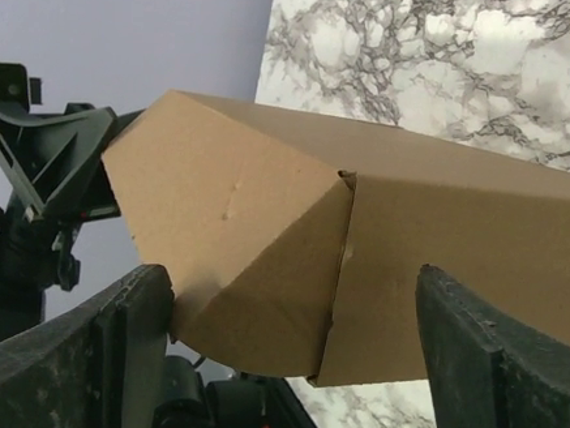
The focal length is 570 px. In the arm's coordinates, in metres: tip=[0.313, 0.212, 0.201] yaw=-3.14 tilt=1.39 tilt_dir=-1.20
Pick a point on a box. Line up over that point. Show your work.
Box: at (384, 239)
Spot straight below the gripper: (294, 275)
Gap right in the picture ~ 0.017 m
Gap up in the picture ~ 0.007 m
Picture right, in the arm's axes = (cos(yaw), sin(yaw)) = (cos(-3.14), sin(-3.14)) = (-1.000, -0.002)
Picture up, in the arm's axes = (-sin(yaw), cos(yaw)) = (0.002, -1.000)
Move = gap right * picture right + gap up * picture up = 0.017 * (-1.000, -0.002) + 0.007 * (0.002, -1.000) = (-0.017, -0.007) m
Goal = tip + move = (0.313, 0.212) + (-0.017, -0.007) = (0.296, 0.205) m
Length of the move = sqrt((-0.017)**2 + (-0.007)**2) = 0.018 m
Lined up before the move (within 0.02 m)? 0.018 < 0.02, so yes
